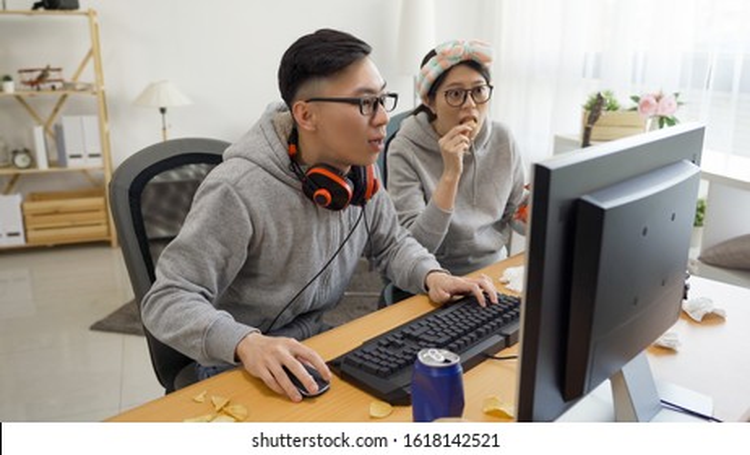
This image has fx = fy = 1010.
What's the camera depth reading for the black keyboard at (431, 332) in m? Tell me briefly. Answer: Approximately 1.70 metres.
What's the 3D distance the monitor stand at (638, 400) to the black keyboard at (431, 332) in m? Tell me briefly. Answer: Looks like 0.37 metres.
Can you tell how far the red and black headphones at (333, 181) is from the camera in m? Tell me briefly. Answer: It's 1.79 metres away.
Of the black eyeglasses at (364, 103) and the computer monitor at (604, 270), which is a longer way from the camera? Tell me briefly. Answer: The black eyeglasses, by depth.
